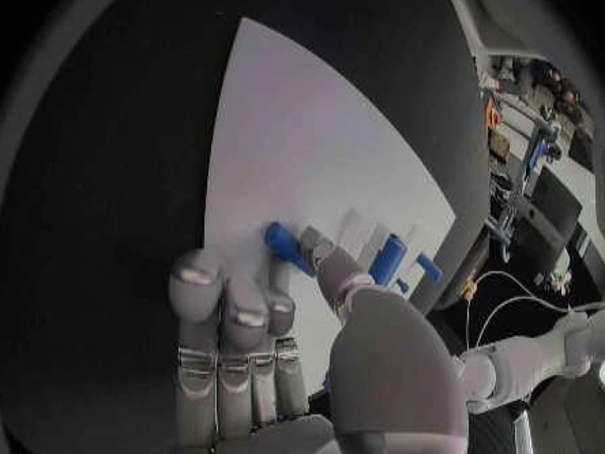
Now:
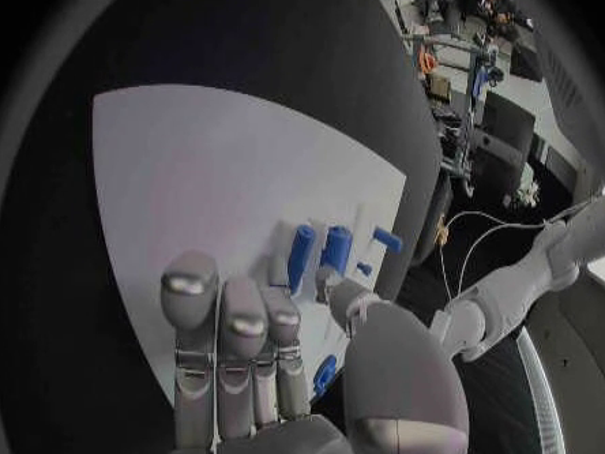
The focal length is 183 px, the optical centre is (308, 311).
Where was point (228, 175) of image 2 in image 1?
[324, 147]
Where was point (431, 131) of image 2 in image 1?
[486, 182]
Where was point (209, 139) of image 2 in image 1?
[319, 109]
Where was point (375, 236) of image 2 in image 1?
[418, 260]
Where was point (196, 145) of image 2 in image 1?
[308, 108]
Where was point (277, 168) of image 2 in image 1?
[362, 161]
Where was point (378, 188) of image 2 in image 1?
[431, 217]
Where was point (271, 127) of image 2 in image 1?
[367, 125]
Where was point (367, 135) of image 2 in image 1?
[434, 165]
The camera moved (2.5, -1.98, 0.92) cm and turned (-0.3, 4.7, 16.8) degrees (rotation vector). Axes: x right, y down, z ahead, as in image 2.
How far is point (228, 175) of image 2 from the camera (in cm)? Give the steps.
In image 1: (324, 147)
Lens distortion: too large to triangulate
Depth by eye ≈ 9.2 cm
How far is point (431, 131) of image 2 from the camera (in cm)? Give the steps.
In image 1: (486, 182)
Lens distortion: too large to triangulate
Depth by eye ≈ 28.7 cm
